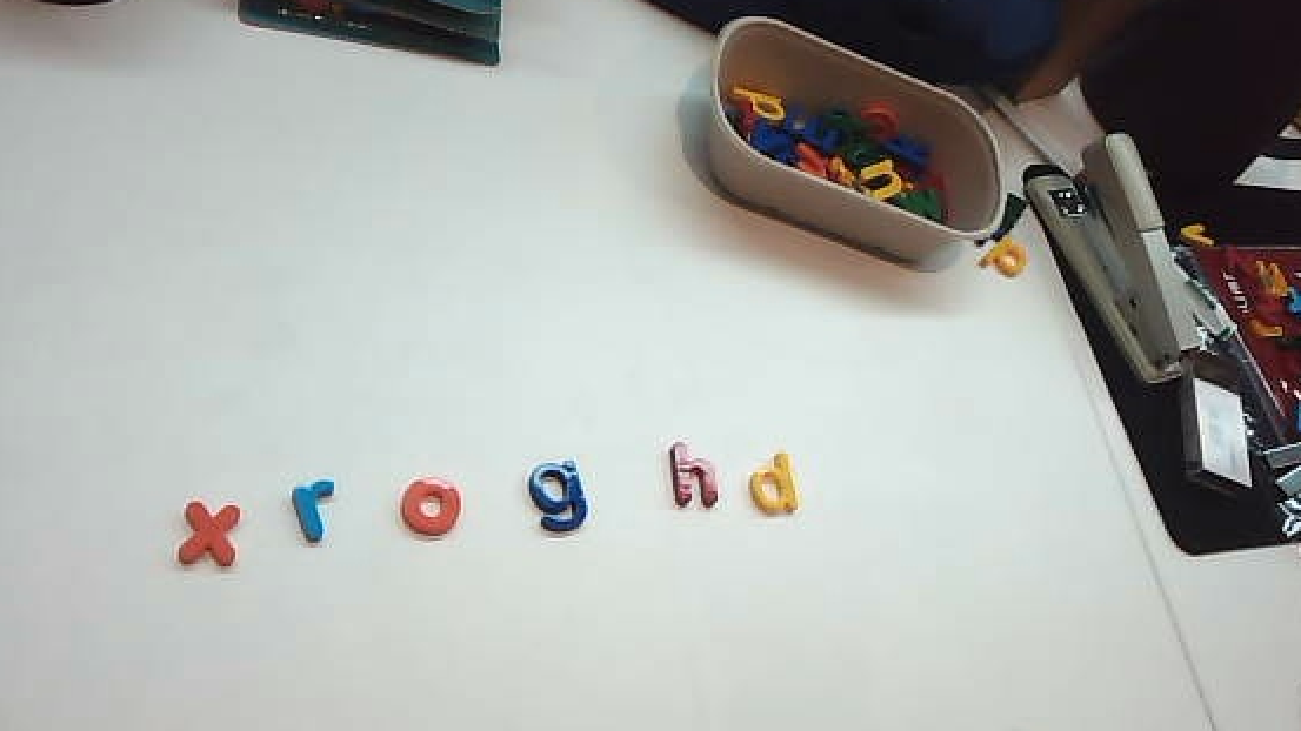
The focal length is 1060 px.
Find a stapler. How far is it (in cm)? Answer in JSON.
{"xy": [1104, 224], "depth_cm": 70.8}
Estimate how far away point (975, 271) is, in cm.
67.0
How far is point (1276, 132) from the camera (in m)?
0.787
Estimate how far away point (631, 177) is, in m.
0.590
